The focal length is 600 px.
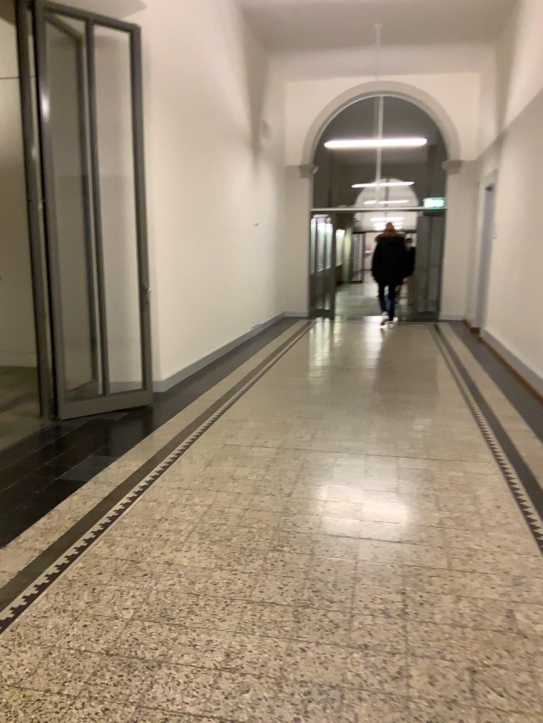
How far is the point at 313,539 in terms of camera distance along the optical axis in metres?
2.85

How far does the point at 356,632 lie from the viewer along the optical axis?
2160 millimetres

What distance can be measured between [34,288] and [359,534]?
3.14 meters

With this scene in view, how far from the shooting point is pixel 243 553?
2.72 meters

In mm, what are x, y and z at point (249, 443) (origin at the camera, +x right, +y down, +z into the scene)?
(-151, 634, 4242)

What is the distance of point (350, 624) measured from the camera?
7.24 ft

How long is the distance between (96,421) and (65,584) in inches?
94.2

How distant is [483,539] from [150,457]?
2104mm

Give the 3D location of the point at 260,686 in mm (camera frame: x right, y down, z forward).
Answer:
(-32, 1044, 1887)

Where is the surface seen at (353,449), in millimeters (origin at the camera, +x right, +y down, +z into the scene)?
(568, 653, 4113)

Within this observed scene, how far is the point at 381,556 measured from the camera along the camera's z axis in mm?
2689

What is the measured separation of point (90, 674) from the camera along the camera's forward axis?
1.94m

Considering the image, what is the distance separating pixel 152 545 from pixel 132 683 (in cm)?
91

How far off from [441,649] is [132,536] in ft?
4.87

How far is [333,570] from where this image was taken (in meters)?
2.58

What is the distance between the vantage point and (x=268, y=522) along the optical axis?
3.03 m

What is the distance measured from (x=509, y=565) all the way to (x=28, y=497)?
8.05ft

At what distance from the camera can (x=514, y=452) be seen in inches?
160
